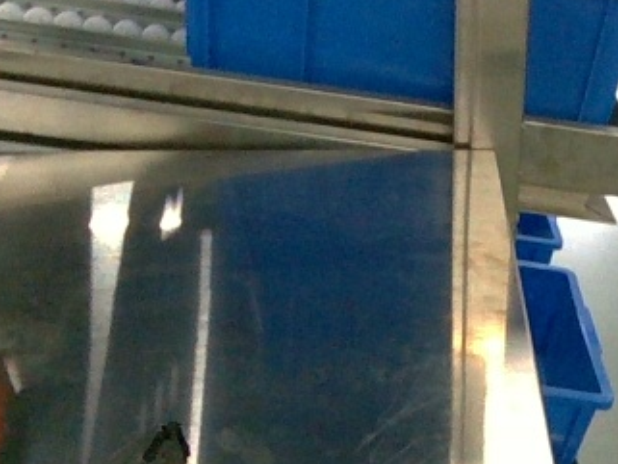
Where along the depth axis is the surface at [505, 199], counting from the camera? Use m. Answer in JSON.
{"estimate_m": 0.732}
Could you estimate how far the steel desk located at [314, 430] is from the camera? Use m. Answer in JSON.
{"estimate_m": 0.402}
